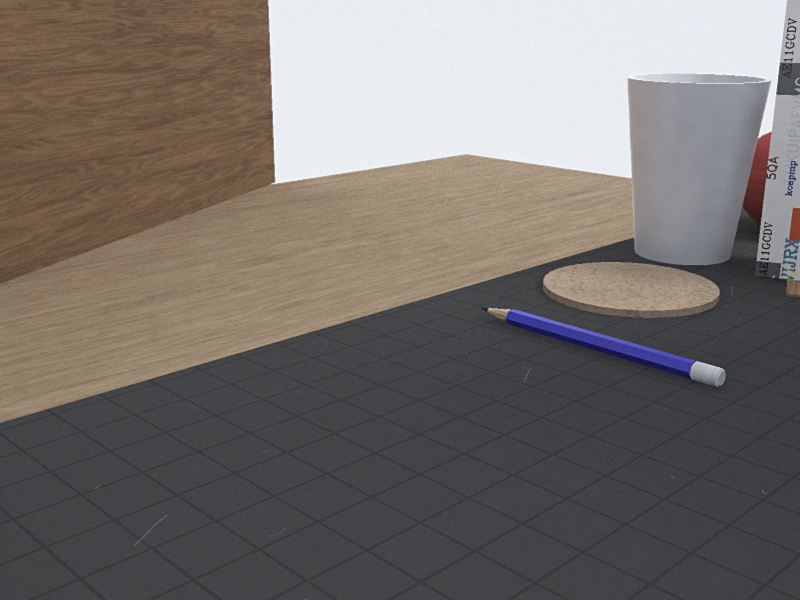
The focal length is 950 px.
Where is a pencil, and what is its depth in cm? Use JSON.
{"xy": [613, 346], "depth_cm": 44.0}
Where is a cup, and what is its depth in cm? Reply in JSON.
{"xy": [691, 161], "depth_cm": 57.4}
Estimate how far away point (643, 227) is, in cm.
61.0
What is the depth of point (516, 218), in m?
4.88
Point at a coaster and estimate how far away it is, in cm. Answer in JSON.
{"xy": [631, 289], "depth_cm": 53.4}
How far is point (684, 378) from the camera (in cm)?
41.8
